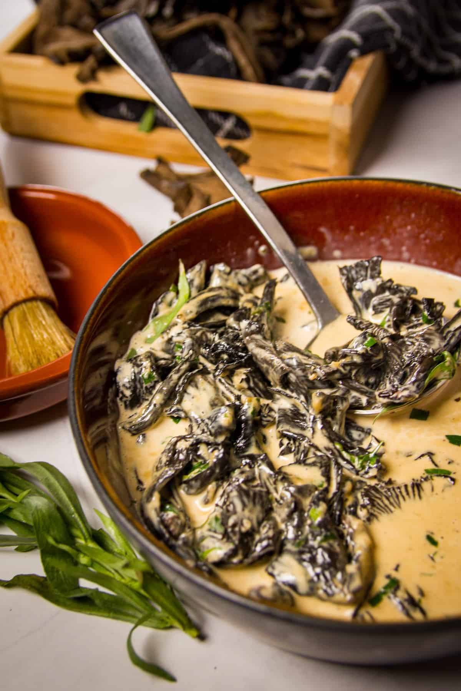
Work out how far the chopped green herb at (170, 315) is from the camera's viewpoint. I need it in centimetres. 36.4 cm.
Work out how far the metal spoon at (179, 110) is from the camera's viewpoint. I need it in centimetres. 38.5 cm.
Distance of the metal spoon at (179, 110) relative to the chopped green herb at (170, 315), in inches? 3.2 in.
